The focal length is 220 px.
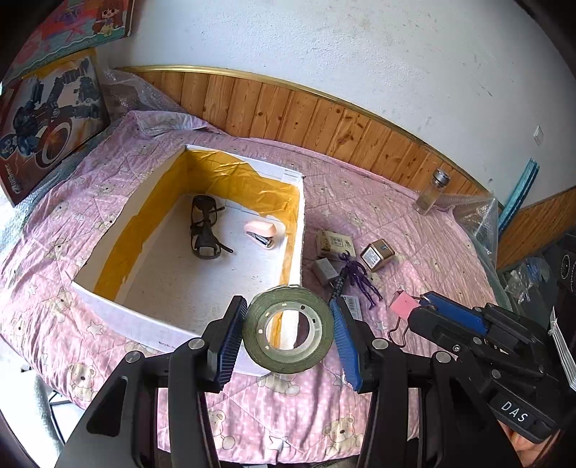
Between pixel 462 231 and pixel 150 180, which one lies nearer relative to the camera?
pixel 150 180

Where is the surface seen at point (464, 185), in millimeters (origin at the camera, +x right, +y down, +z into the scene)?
(796, -262, 737)

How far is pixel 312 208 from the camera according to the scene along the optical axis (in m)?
0.520

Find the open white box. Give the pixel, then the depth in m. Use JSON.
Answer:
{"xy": [119, 317], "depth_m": 0.155}

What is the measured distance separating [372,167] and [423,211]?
261 mm

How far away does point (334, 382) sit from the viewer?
26.2 cm

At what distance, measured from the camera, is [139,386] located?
0.050m

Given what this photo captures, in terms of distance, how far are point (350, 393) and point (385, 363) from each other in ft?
0.862

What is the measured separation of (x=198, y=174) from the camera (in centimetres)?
38.0

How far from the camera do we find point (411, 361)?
0.068 meters

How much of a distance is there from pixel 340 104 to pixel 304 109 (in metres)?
0.120

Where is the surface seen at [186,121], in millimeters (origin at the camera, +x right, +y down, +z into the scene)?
(-338, -408, 597)

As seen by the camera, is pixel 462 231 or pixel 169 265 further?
pixel 462 231

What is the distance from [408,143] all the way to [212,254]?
746mm

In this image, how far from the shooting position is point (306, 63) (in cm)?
50.3

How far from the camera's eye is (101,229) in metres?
0.302

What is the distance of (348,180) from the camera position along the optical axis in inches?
27.05

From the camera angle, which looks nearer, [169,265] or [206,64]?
[169,265]
